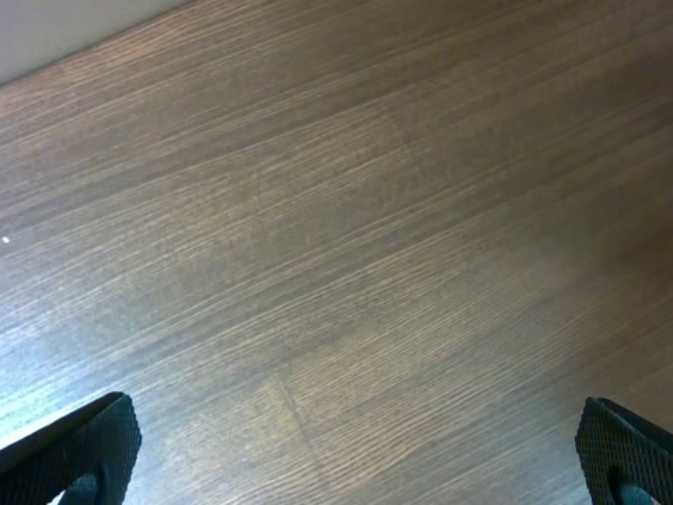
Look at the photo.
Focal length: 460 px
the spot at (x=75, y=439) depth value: 8 centimetres.
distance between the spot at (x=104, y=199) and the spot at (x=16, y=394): 15 centimetres.
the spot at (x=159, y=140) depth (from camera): 36 centimetres.
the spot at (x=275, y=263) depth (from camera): 35 centimetres.
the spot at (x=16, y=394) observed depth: 33 centimetres.
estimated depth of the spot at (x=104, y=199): 35 centimetres.
